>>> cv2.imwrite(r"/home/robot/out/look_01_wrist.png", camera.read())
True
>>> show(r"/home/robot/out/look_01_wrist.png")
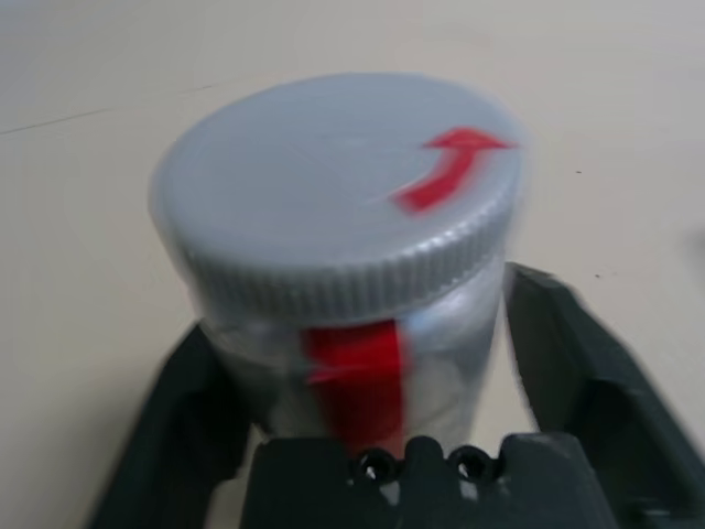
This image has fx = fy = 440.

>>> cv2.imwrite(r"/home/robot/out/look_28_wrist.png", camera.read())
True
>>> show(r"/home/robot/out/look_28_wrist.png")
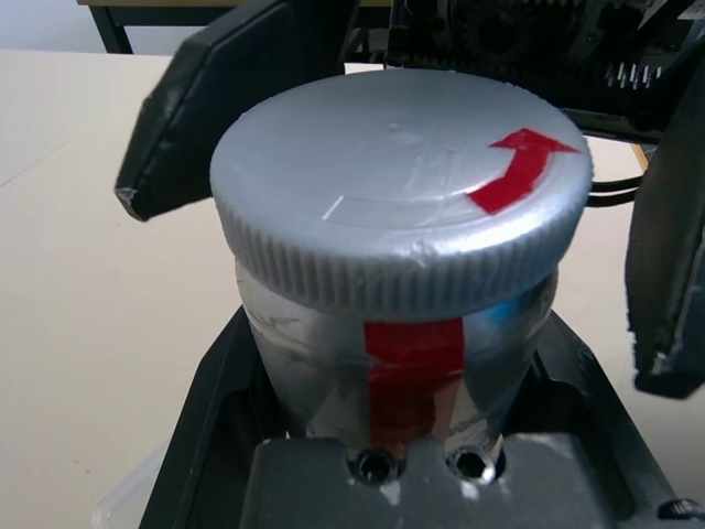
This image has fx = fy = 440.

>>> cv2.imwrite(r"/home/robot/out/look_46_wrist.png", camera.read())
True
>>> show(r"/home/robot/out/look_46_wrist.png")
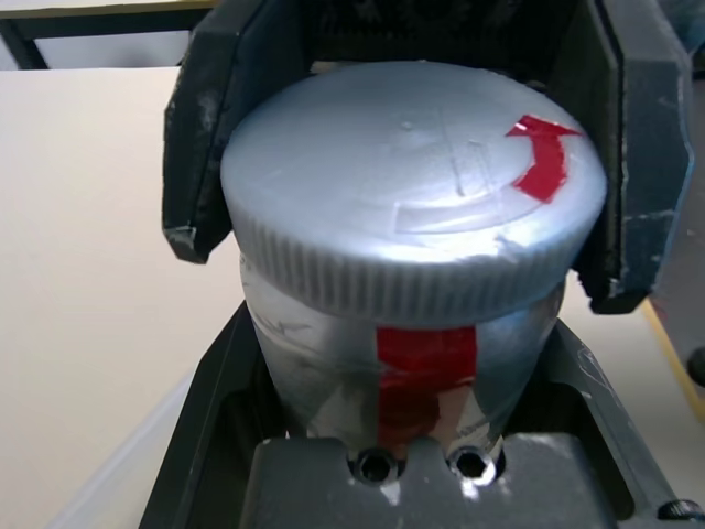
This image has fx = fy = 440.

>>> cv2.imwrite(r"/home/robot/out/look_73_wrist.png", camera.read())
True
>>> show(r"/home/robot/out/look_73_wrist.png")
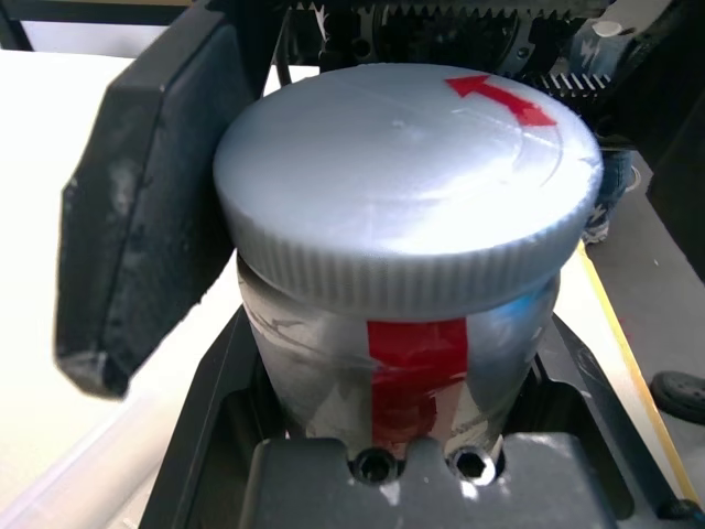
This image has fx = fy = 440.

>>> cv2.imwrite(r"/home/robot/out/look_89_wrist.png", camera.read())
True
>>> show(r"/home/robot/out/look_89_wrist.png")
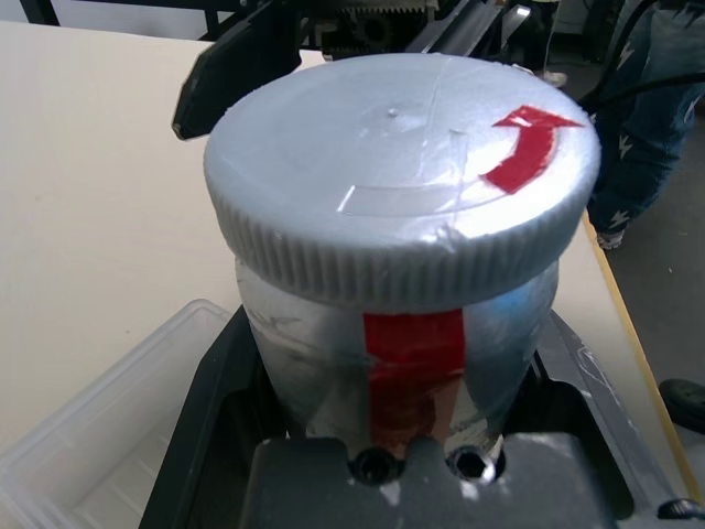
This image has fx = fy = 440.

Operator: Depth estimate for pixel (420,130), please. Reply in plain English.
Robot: Roughly 68 mm.
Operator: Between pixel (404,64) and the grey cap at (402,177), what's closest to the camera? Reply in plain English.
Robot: The grey cap at (402,177) is nearer the lens.
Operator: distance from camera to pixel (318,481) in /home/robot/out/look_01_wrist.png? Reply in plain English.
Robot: The camera is 62 mm from pixel (318,481) in /home/robot/out/look_01_wrist.png.
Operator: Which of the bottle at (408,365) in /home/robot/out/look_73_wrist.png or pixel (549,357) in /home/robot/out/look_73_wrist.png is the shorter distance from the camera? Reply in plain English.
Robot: The bottle at (408,365) in /home/robot/out/look_73_wrist.png is the nearer one.
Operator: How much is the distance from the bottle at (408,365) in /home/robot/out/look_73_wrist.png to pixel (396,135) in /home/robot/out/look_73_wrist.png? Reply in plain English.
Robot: Looks like 37 mm.
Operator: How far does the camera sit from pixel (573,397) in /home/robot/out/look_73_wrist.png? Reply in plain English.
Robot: 83 mm from the camera.
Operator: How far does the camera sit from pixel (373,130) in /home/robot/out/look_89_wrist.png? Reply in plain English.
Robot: Somewhere near 69 mm.
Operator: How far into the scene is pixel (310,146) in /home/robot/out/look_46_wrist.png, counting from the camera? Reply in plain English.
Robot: About 71 mm from the camera.
